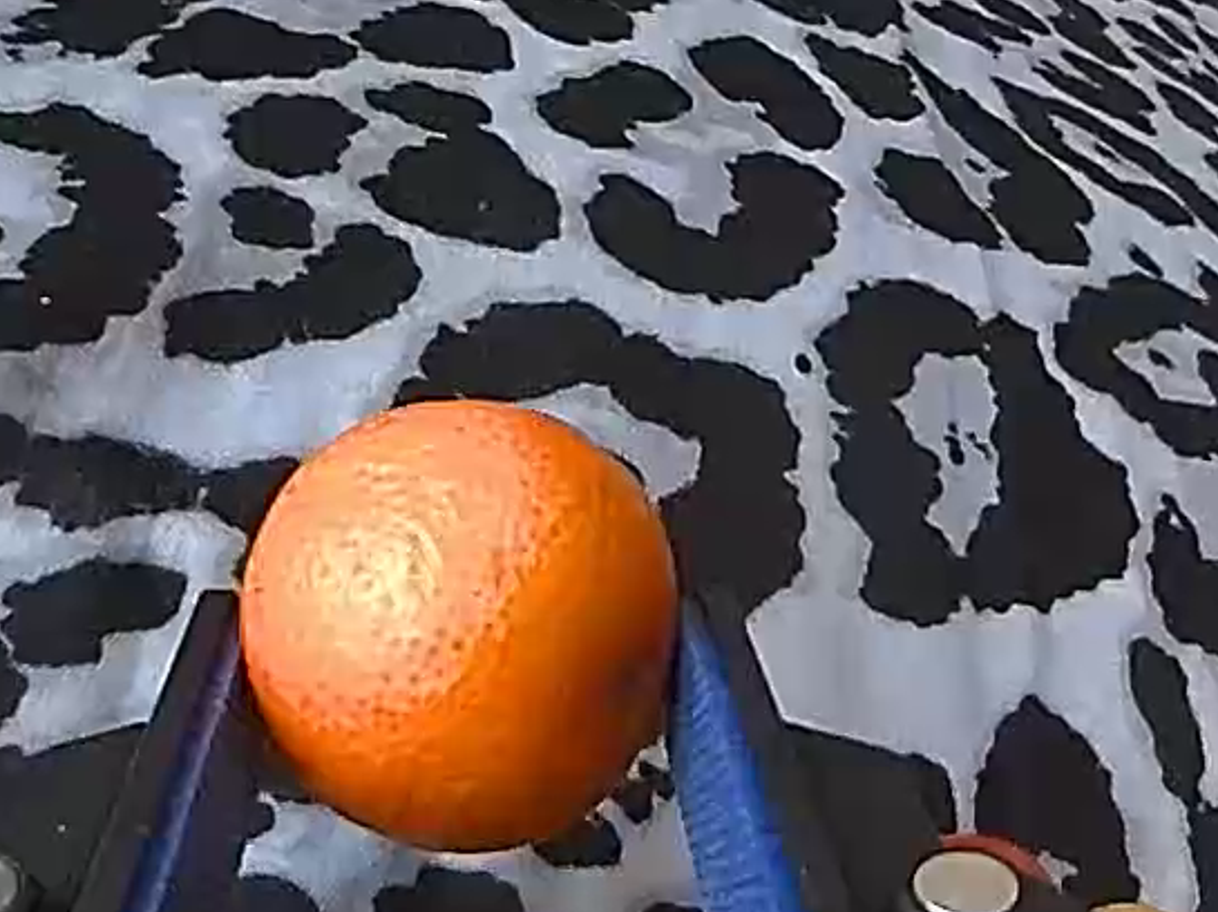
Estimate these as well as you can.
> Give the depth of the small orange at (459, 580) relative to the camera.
Around 0.103 m.
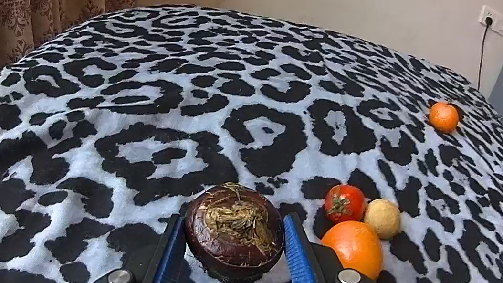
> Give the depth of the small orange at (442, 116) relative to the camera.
Around 0.276 m.
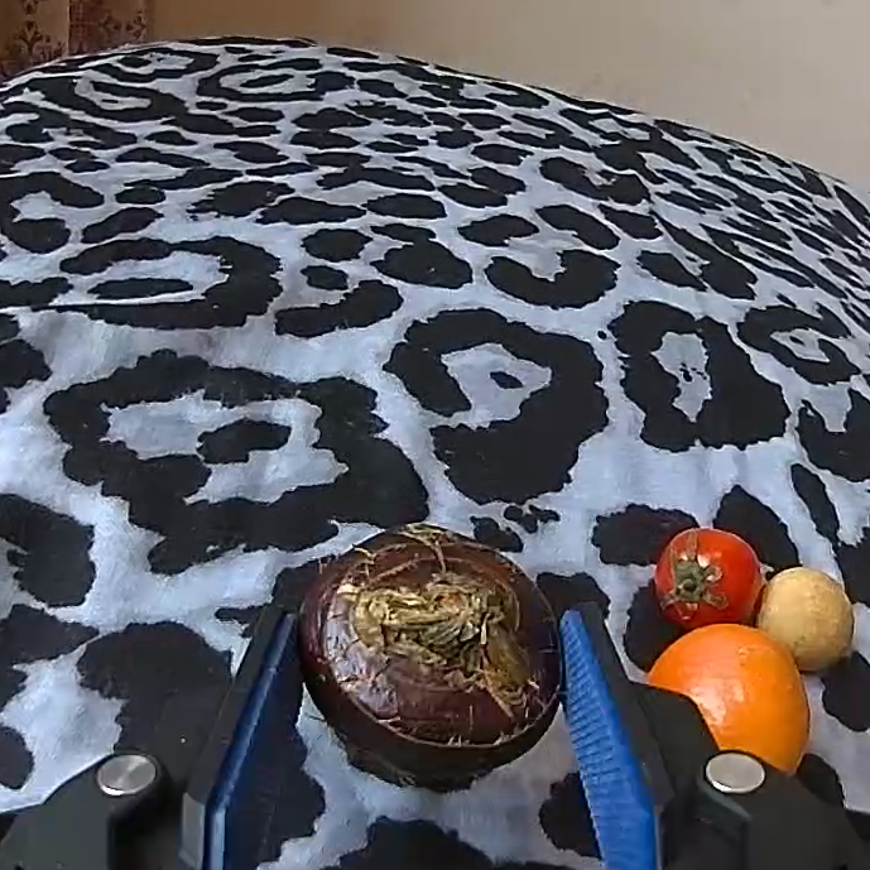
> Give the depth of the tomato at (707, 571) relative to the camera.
Around 0.174 m.
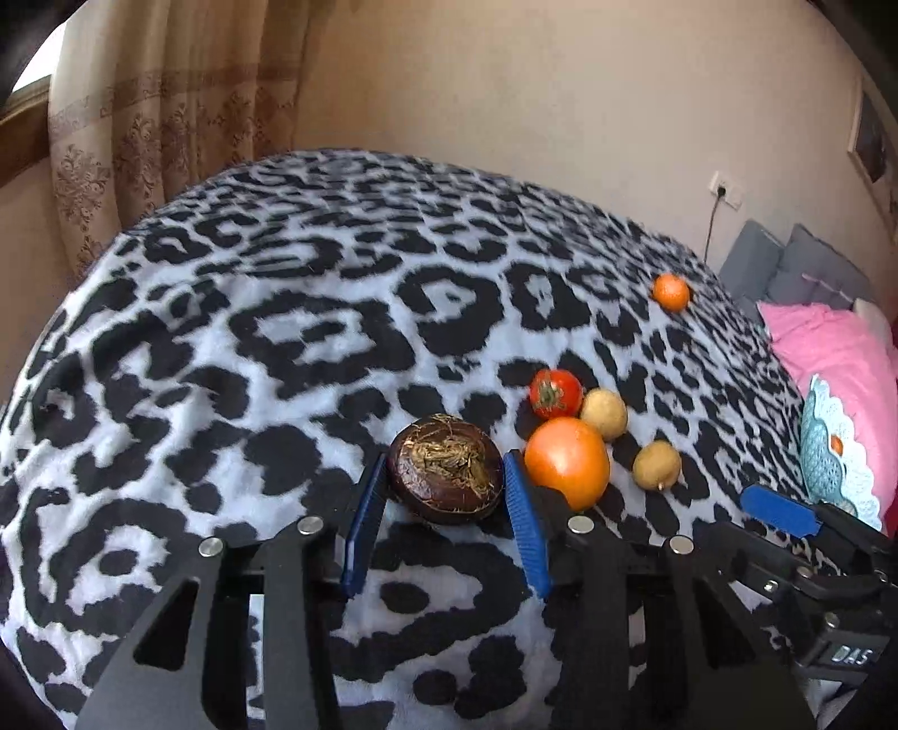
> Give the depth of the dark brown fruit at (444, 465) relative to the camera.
Around 0.111 m.
